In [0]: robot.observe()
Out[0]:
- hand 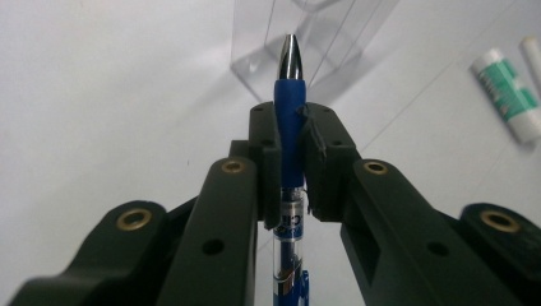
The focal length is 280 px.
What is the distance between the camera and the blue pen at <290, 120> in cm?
approx. 9.8 cm
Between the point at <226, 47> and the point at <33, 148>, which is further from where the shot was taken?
the point at <226, 47>
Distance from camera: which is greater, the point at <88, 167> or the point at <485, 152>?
the point at <485, 152>
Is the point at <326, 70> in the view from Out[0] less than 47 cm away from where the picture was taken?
yep
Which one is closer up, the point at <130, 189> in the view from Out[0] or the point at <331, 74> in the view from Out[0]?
the point at <130, 189> in the view from Out[0]
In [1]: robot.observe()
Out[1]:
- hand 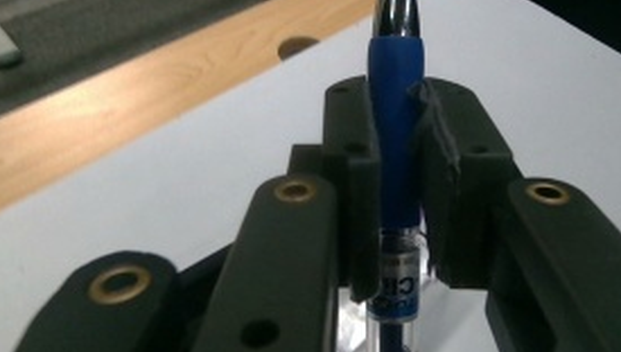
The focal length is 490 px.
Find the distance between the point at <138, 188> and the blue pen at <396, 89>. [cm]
approx. 27.9 cm
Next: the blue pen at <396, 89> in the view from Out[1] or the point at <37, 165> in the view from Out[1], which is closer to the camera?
the blue pen at <396, 89> in the view from Out[1]
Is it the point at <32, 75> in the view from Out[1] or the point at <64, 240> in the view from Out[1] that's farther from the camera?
the point at <32, 75> in the view from Out[1]
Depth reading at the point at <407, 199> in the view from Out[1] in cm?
approx. 9.9 cm
